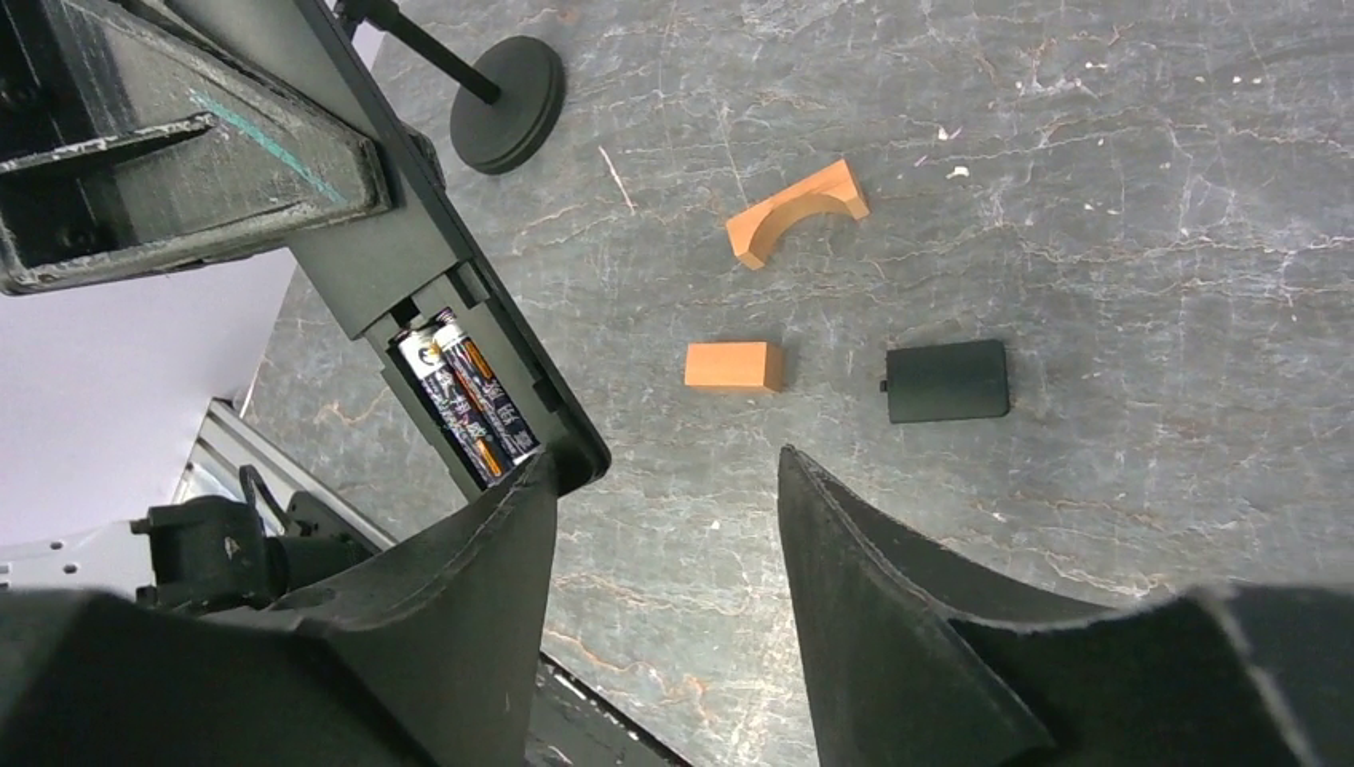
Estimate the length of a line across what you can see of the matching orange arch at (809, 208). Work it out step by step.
Actual span ≈ 7.6 cm
Opposite edges: (732, 246), (858, 185)
Apparent span = sqrt((858 - 732)^2 + (246 - 185)^2) = 140 px
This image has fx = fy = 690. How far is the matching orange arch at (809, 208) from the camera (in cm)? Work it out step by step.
Distance from the camera = focal length * actual span / apparent span = 690 * 7.6 / 140 = 37.5 cm
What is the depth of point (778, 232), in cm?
40.6
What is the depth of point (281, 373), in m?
0.668
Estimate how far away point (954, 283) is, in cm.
35.4
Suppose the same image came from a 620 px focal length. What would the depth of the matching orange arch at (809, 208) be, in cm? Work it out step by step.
Distance from the camera = focal length * actual span / apparent span = 620 * 7.6 / 140 = 33.7 cm
